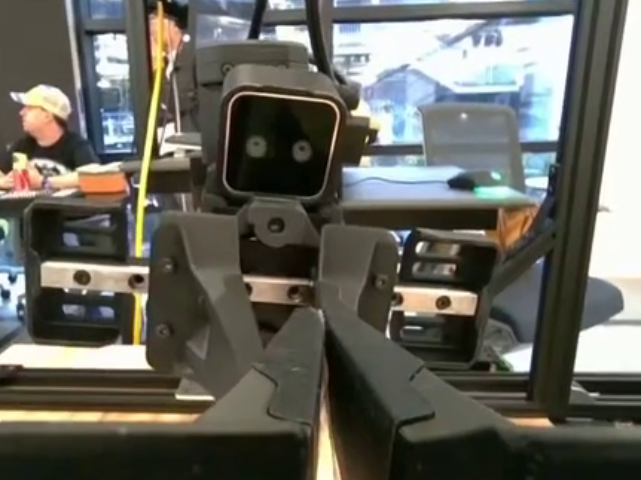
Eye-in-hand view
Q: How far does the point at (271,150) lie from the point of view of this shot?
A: about 19.8 cm
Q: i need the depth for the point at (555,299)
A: about 55.8 cm
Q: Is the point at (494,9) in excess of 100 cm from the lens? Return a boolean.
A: true
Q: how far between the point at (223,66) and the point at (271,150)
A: about 6.3 cm
